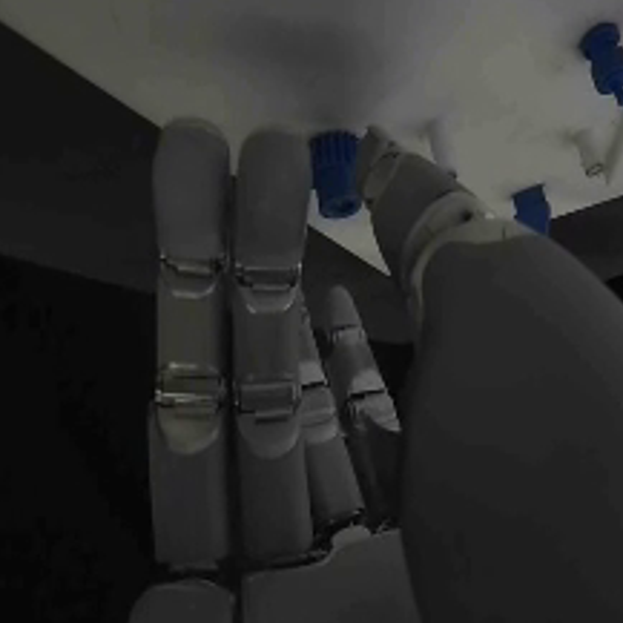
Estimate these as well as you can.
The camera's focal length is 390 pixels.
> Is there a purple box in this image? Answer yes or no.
No.
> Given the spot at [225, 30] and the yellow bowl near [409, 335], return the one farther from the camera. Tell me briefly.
I can't find the yellow bowl in this picture.
> Along the viewing direction, how far away is the spot at [604, 1]? Use a full sentence.
From the viewpoint of this photo, the spot at [604, 1] is 0.07 m away.
> Does this frame include the small blue peg? Answer yes or no.
Yes.
